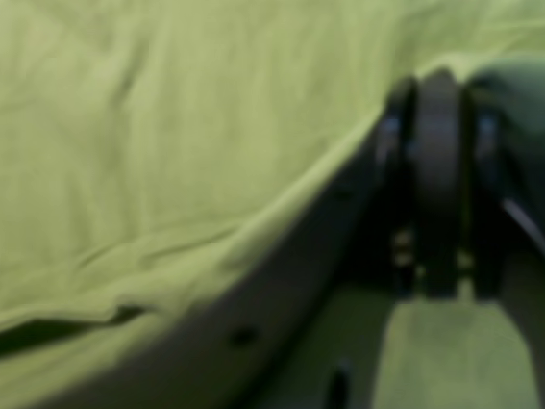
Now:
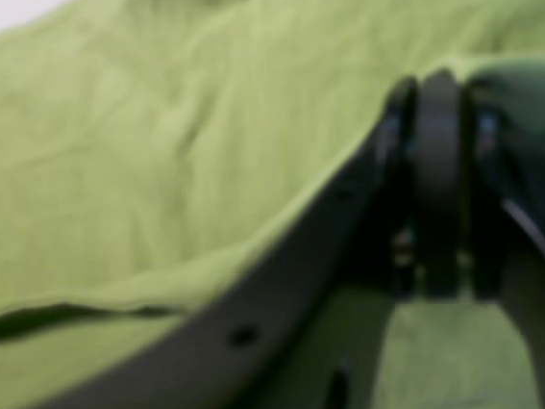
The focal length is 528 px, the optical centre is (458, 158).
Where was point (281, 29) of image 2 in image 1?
out of view
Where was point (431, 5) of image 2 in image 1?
out of view
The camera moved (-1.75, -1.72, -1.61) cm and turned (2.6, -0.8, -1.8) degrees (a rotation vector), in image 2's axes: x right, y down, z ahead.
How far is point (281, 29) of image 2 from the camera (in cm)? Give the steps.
In image 1: out of view, so can't triangulate
Depth by eye ≈ 26.2 cm
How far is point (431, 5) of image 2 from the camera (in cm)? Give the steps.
In image 1: out of view, so can't triangulate
Depth by eye ≈ 23.1 cm
